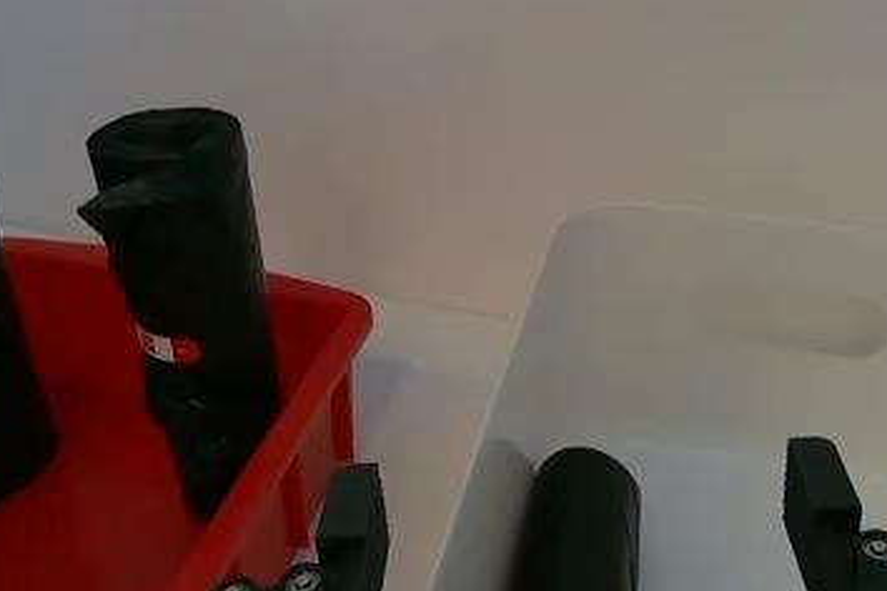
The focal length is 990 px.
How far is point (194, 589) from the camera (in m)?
0.278
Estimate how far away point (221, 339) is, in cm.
33.4
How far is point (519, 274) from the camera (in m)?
0.498
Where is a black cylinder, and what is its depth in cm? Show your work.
Location: (575, 579)
Endpoints: (513, 568), (635, 588)
Apparent size = √((635 - 513)² + (588 - 568)²) = 124 px
Actual size ≈ 4.0 cm
Depth = focal length · actual size / apparent size = 990 · 4.0 / 124 = 31.9 cm
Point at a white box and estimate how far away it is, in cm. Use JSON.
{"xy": [692, 336], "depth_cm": 40.2}
